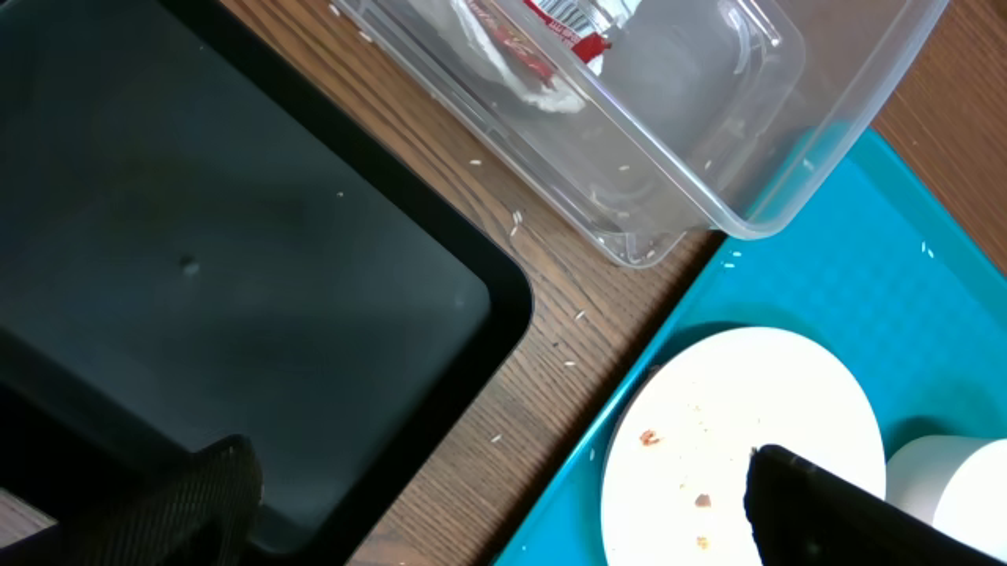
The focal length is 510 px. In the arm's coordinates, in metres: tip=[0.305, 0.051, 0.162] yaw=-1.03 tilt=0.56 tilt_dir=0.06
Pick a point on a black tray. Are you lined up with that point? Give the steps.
Black tray: at (235, 269)
Spot straight below the gripper: (409, 360)
Error right in the image ≈ -0.081 m
Error up in the image ≈ 0.044 m
Image right, in the arm's axes = (cos(yaw), sin(yaw)) = (cos(-1.03), sin(-1.03)) = (0.515, -0.857)
Image up, in the arm's axes = (-sin(yaw), cos(yaw)) = (0.857, 0.515)
Move = error right · image right + error up · image up = -0.081 · (0.515, -0.857) + 0.044 · (0.857, 0.515) = (-0.004, 0.092) m
Target = tip + move = (0.305, 0.051) + (-0.004, 0.092) = (0.301, 0.143) m
Distance to move = √((-0.004)² + 0.092²) = 0.092 m
Lined up (within 0.02 m)? 0.092 ≥ 0.02, so no
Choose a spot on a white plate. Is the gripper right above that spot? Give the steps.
White plate: at (756, 425)
Spot straight below the gripper: (409, 360)
Error right in the image ≈ 0.202 m
Error up in the image ≈ -0.043 m
Image right, in the arm's axes = (cos(yaw), sin(yaw)) = (cos(-1.03), sin(-1.03)) = (0.515, -0.857)
Image up, in the arm's axes = (-sin(yaw), cos(yaw)) = (0.857, 0.515)
Move = error right · image right + error up · image up = 0.202 · (0.515, -0.857) + (-0.043) · (0.857, 0.515) = (0.067, -0.195) m
Target = tip + move = (0.305, 0.051) + (0.067, -0.195) = (0.372, -0.144) m
Distance to move = √(0.067² + (-0.195)²) = 0.206 m
Lined up (within 0.02 m)? 0.206 ≥ 0.02, so no
